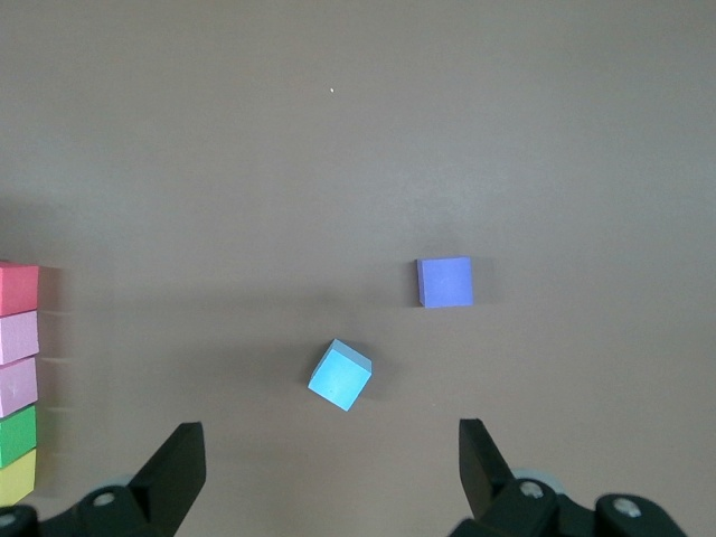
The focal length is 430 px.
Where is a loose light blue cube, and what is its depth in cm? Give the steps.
Pixel: (338, 377)
Edges: (319, 361), (363, 388)
Size in the image = sqrt((363 - 319)^2 + (388 - 361)^2) = 52 px
Actual size: about 6.5 cm
Depth = focal length * actual size / size in the image = 430 * 6.5 / 52 = 53.8 cm
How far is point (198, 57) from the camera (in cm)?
57.7
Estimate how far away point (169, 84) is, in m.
0.579
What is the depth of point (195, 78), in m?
0.578
